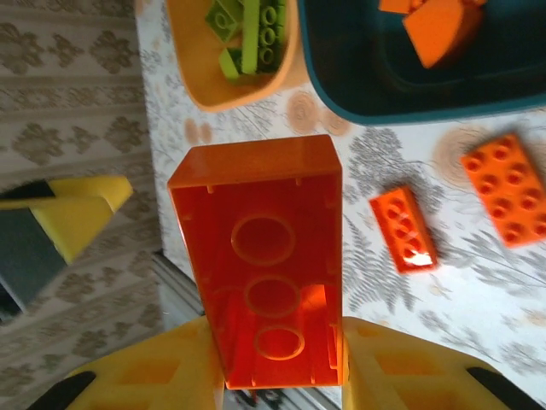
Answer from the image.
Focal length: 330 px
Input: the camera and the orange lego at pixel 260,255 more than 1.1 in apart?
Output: Yes
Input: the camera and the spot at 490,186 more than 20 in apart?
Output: No
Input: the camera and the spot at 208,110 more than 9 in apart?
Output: Yes
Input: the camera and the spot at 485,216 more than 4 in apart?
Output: Yes
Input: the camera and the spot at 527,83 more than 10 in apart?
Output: No
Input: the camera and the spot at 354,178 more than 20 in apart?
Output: No
